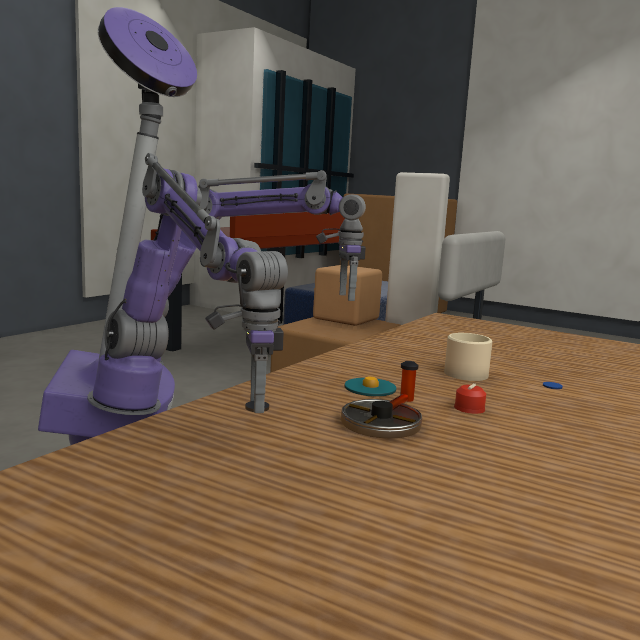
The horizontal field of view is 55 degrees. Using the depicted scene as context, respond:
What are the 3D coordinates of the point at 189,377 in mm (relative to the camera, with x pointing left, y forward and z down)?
(899, 4211, 396)

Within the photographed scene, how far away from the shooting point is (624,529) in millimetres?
919

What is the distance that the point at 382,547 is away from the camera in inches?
32.99

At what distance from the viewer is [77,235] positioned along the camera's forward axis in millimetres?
5445

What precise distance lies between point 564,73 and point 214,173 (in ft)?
12.116

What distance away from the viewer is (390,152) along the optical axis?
7.410 m

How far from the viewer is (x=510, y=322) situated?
677.0 centimetres

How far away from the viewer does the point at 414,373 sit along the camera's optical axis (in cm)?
137.7

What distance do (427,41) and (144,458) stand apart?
22.949 ft

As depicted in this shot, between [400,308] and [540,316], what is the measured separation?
324.6cm

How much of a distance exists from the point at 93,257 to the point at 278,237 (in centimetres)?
189.1

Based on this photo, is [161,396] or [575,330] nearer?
[161,396]

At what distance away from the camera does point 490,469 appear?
110.1 centimetres

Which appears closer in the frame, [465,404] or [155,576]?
[155,576]

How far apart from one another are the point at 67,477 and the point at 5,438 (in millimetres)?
2418

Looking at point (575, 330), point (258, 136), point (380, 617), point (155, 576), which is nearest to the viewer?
point (380, 617)

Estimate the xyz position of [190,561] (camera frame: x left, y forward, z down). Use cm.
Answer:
(16.6, 78.3, 30.9)

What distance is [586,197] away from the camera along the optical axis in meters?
6.226

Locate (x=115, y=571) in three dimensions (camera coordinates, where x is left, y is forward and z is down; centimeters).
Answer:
(25.3, 75.5, 31.1)

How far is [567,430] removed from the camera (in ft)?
4.307

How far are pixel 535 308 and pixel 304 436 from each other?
19.944 ft

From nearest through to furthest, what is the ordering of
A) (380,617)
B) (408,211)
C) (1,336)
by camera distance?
(380,617), (408,211), (1,336)
